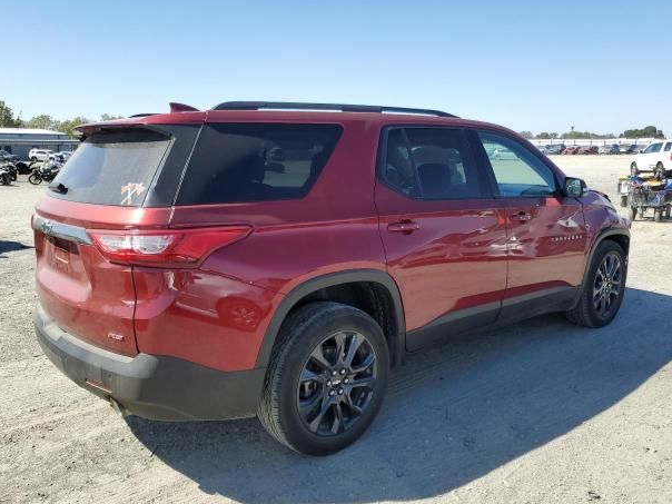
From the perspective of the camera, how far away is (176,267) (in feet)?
7.91

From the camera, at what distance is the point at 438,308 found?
3.53 meters

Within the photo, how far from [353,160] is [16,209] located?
15.3 meters

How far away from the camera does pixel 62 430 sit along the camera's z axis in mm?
3267

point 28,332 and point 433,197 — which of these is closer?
point 433,197

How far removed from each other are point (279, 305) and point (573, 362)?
2.73m

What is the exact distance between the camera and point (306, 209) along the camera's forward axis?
2.84 m

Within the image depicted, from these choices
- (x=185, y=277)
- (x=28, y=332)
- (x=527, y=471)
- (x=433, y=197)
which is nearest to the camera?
(x=185, y=277)

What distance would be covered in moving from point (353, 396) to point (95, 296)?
1505 mm

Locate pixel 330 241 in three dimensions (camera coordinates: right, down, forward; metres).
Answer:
(-0.03, -0.05, 2.89)

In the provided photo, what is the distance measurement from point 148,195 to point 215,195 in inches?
11.7

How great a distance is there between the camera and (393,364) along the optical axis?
345cm

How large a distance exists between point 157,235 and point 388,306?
4.85 feet

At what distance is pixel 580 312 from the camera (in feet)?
16.0

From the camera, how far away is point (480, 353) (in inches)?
176

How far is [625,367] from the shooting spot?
417 centimetres

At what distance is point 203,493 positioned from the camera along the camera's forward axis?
271cm

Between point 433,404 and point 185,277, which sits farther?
point 433,404

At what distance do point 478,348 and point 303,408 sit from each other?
2156mm

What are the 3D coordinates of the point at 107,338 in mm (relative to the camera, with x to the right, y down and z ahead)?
(-1068, 405, 2554)

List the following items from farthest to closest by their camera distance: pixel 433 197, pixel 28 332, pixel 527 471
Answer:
pixel 28 332
pixel 433 197
pixel 527 471

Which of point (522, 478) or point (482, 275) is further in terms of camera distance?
point (482, 275)

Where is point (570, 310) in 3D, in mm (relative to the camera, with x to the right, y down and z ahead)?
(2115, 532, 4947)
